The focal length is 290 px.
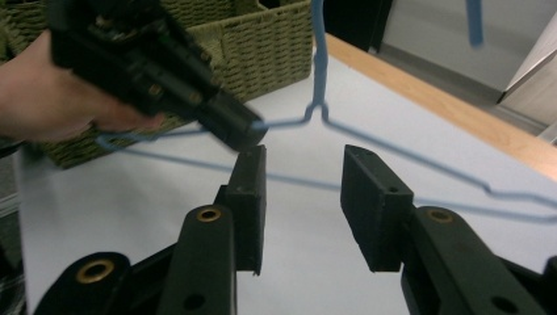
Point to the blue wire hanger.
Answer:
[319, 84]

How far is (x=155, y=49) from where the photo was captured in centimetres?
18.3

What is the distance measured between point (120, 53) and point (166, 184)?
0.600 ft

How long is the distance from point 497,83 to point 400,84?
53.66 inches

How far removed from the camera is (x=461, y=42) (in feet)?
4.879

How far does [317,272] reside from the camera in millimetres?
254

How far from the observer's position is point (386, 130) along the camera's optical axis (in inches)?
15.18

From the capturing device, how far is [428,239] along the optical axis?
61 mm

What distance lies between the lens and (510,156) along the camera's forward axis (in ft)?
1.160

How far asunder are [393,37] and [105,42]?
6.184 feet

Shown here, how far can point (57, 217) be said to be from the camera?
29.1 centimetres

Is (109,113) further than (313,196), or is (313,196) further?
(313,196)

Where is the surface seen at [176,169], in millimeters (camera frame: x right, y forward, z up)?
(-119, 335, -15)

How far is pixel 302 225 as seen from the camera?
0.940 feet

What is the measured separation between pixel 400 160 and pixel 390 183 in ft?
0.970

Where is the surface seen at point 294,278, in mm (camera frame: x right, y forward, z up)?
(15, 249, -107)

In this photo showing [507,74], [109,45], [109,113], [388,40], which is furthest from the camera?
[388,40]

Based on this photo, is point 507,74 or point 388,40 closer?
point 507,74
